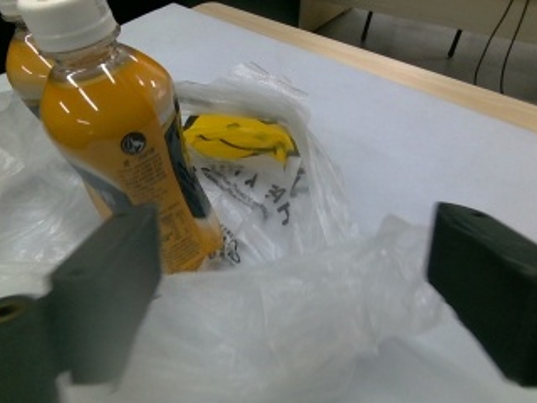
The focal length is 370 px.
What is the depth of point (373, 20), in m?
1.958
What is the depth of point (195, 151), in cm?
28.6
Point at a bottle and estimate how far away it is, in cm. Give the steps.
Pixel: (109, 111)
Edge pixels: (60, 150), (178, 111)
Size in the image = sqrt((178 - 60)**2 + (150 - 111)**2) = 124 px
Real size ~ 5.2 cm
Distance = focal length * real size / size in the image = 370 * 5.2 / 124 = 15.5 cm
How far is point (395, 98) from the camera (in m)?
0.340
